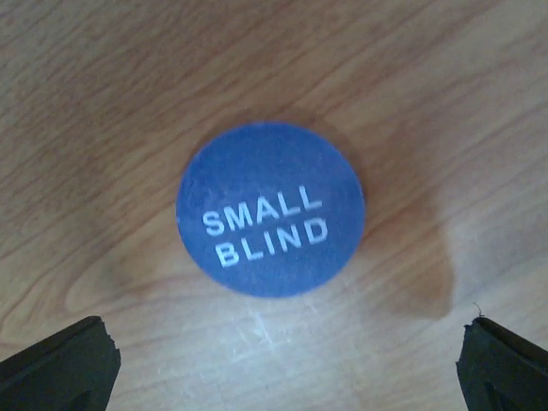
Query: Checking: how far is the spot at (319,86) from my camera right now?
a: 40.5 cm b: 14.1 cm c: 8.3 cm d: 23.9 cm
Result: c
Query: Does the spot at (474,79) lie beyond 5.6 cm of the camera?
a: No b: Yes
Result: b
Query: Camera-to-spot at (485,266) range?
a: 3.3 cm b: 4.7 cm c: 9.7 cm d: 6.7 cm
Result: c
Query: Say the depth of the spot at (17,312).
a: 5.6 cm b: 10.9 cm c: 2.9 cm d: 1.5 cm
Result: b
Query: From where the camera stands, is the spot at (489,21) or the spot at (252,365) closer?
a: the spot at (252,365) b: the spot at (489,21)
Result: b
Query: So how far away from us is the spot at (282,339) in this picture?
a: 16.3 cm b: 10.8 cm
Result: b
Query: Give me the direct distance from the spot at (282,339) to the spot at (252,365). Answer in cm.
Result: 1.3 cm
Query: Using depth, how far is the spot at (17,312) from the spot at (474,79)?
a: 13.8 cm b: 8.3 cm
Result: a
